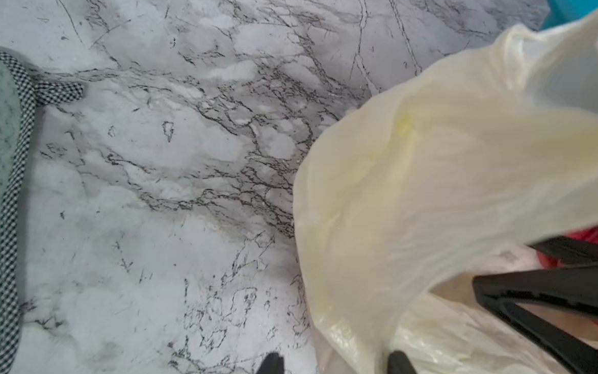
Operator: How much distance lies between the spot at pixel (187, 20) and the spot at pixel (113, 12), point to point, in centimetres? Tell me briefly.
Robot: The distance is about 5.6 cm.
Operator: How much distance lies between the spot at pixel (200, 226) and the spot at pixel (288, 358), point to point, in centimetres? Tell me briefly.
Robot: The distance is about 10.0 cm.
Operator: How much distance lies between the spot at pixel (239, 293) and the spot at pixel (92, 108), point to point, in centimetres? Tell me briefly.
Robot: The distance is about 16.3 cm.
